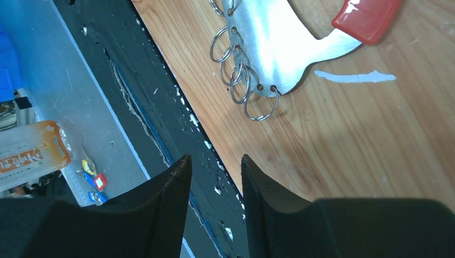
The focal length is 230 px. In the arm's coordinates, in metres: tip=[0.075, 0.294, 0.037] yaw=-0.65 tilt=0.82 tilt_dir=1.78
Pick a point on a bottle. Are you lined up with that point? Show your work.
Bottle: pixel (35, 150)
Going straight down, the gripper lands at: (238, 145)
Offset right in the image ≈ -0.403 m
Offset up in the image ≈ -0.113 m
Image right, in the arm's axes = (cos(yaw), sin(yaw)) = (cos(-0.65), sin(-0.65)) = (0.796, -0.605)
Image up, in the arm's axes = (-sin(yaw), cos(yaw)) = (0.605, 0.796)
Move = offset right × image right + offset up × image up = -0.403 × (0.796, -0.605) + (-0.113) × (0.605, 0.796) = (-0.389, 0.154) m
Goal = tip + move = (0.075, 0.294) + (-0.389, 0.154) = (-0.314, 0.448) m
Length of the move = √((-0.389)² + 0.154²) = 0.418 m
Lined up (within 0.02 m)? 0.418 ≥ 0.02, so no
